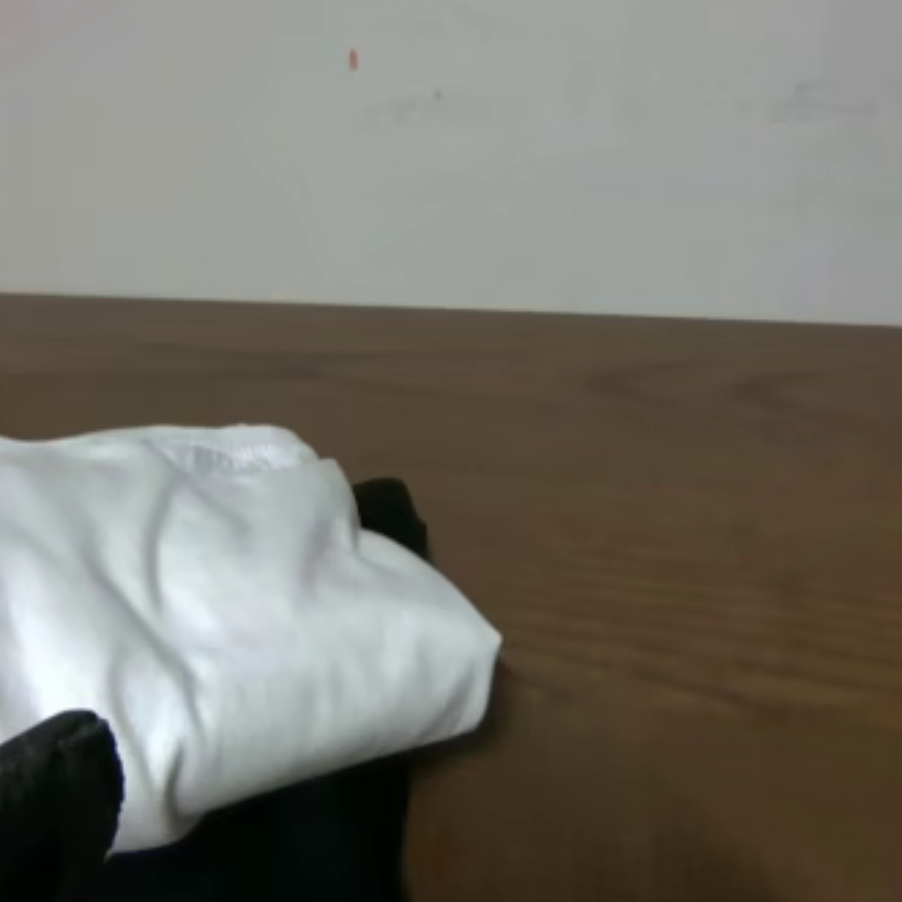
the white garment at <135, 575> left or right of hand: left
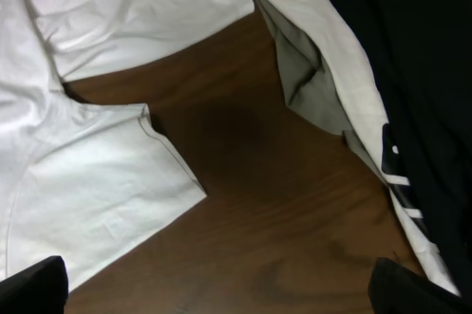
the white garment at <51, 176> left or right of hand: left
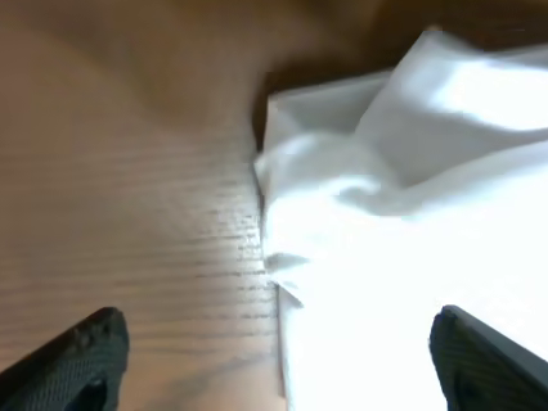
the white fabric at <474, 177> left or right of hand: right
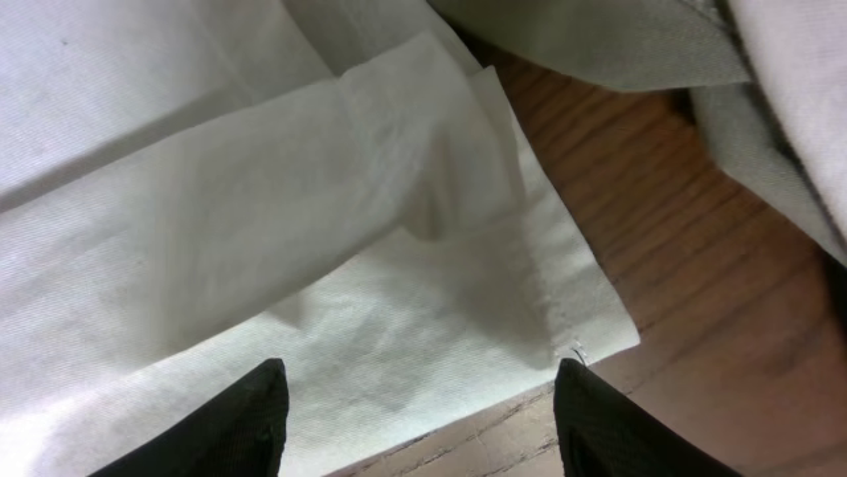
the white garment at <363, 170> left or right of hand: left
